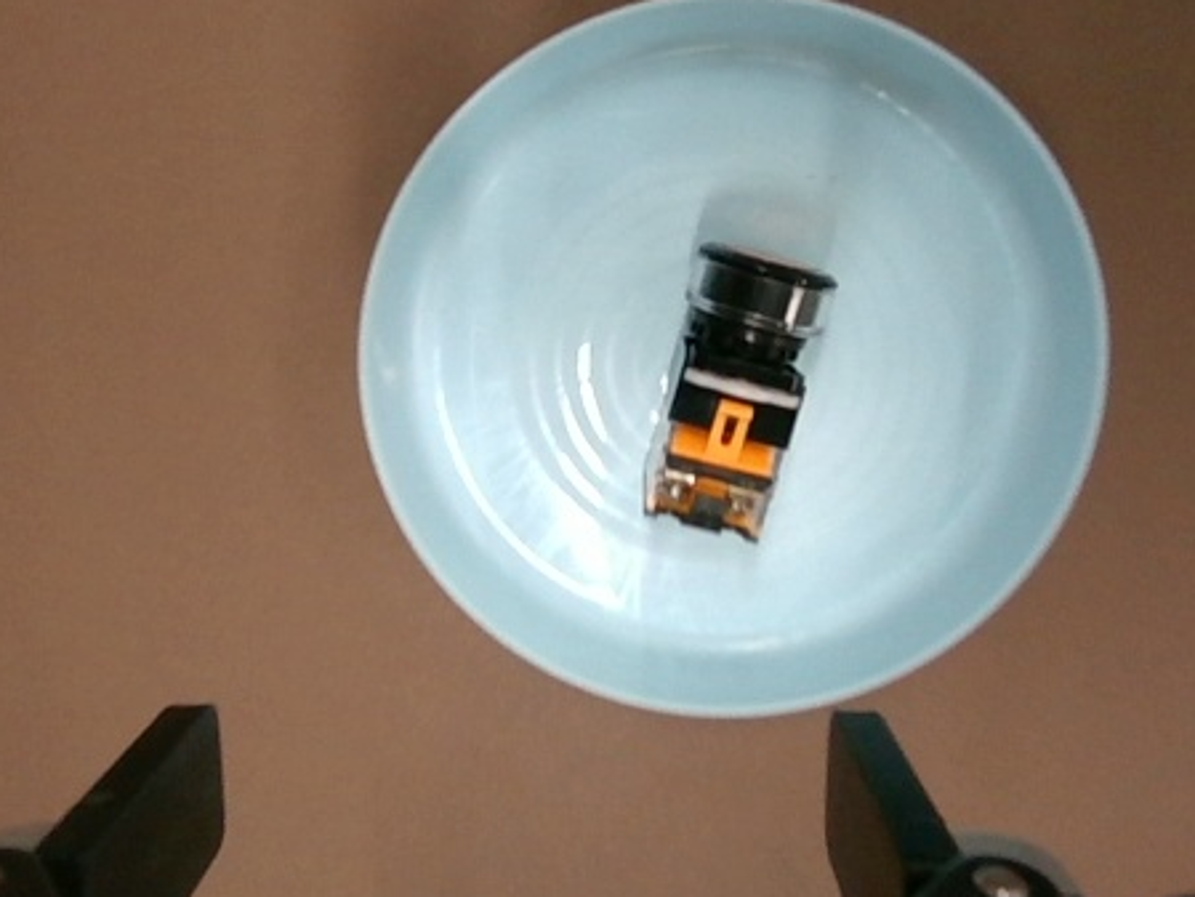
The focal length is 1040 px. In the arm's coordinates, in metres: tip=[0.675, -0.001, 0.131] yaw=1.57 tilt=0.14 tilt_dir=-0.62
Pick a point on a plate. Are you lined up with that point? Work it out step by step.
Plate: at (504, 501)
Where the gripper would land: (590, 516)
Error right in the picture ~ -0.024 m
Error up in the picture ~ 0.004 m
Picture right, in the arm's axes = (cos(yaw), sin(yaw)) = (cos(1.57), sin(1.57)) = (0.001, 1.000)
Picture up, in the arm's axes = (-sin(yaw), cos(yaw)) = (-1.000, 0.001)
Move = error right * picture right + error up * picture up = -0.024 * (0.001, 1.000) + 0.004 * (-1.000, 0.001) = (-0.004, -0.024) m
New position = tip + move = (0.675, -0.001) + (-0.004, -0.024) = (0.671, -0.025) m
Distance to move = sqrt((-0.004)**2 + (-0.024)**2) = 0.024 m
Lined up (within 0.02 m)? 0.024 >= 0.02, so no
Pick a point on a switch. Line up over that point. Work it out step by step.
Switch: at (738, 395)
Where the gripper would land: (590, 516)
Error right in the picture ~ 0.037 m
Error up in the picture ~ 0.041 m
Picture right, in the arm's axes = (cos(yaw), sin(yaw)) = (cos(1.57), sin(1.57)) = (0.001, 1.000)
Picture up, in the arm's axes = (-sin(yaw), cos(yaw)) = (-1.000, 0.001)
Move = error right * picture right + error up * picture up = 0.037 * (0.001, 1.000) + 0.041 * (-1.000, 0.001) = (-0.041, 0.037) m
New position = tip + move = (0.675, -0.001) + (-0.041, 0.037) = (0.634, 0.036) m
Distance to move = sqrt((-0.041)**2 + 0.037**2) = 0.055 m
Lined up before moving (within 0.02 m)? 0.055 >= 0.02, so no
